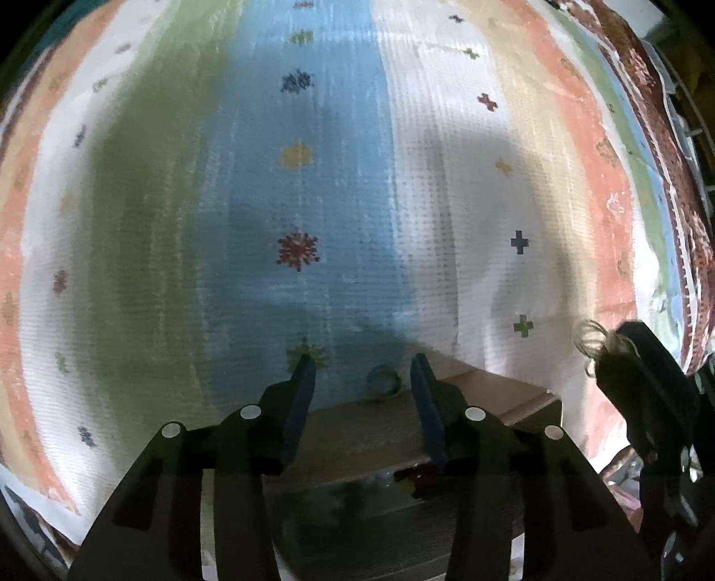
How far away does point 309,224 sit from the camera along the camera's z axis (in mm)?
139

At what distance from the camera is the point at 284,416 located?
7.6 cm

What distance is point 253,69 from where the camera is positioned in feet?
0.426

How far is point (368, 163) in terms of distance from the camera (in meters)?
0.145

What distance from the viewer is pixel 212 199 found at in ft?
0.421

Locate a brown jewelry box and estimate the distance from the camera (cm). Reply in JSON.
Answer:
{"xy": [500, 393], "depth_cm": 11.5}

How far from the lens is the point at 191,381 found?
12.3cm

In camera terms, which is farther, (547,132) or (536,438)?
(547,132)

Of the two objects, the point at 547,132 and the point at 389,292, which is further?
the point at 547,132

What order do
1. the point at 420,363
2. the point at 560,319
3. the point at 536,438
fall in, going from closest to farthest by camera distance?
the point at 536,438
the point at 420,363
the point at 560,319

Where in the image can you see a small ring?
(382, 380)

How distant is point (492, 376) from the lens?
140 mm

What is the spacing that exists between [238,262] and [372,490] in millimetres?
157

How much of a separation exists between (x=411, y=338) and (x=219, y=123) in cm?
17.5

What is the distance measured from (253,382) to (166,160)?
0.143 metres

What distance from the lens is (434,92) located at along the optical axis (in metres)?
0.150

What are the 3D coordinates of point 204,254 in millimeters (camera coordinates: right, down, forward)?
(-84, -21, 127)

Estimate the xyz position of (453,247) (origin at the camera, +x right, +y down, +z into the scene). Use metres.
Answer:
(0.054, -0.028, 0.154)

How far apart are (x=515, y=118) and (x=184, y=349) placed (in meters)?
0.281
